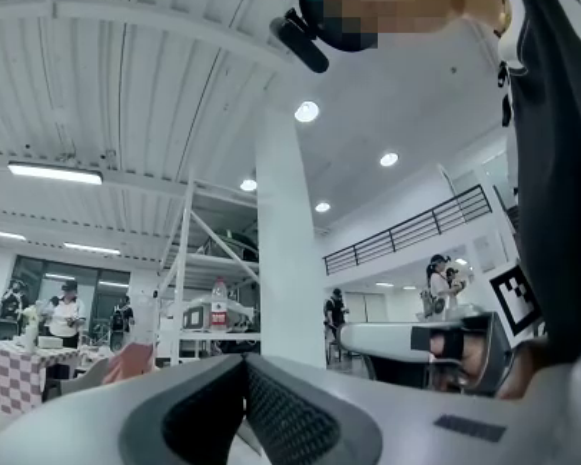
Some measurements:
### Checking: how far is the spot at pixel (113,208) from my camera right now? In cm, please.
~286.0 centimetres.

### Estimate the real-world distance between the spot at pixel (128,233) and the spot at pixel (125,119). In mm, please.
~2911 millimetres.

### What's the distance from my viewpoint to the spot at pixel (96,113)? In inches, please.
~57.0 inches.

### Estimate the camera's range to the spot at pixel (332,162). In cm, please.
~622.3 centimetres.

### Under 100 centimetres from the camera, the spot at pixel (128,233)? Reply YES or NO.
NO.

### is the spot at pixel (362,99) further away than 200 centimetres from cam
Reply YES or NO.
YES.

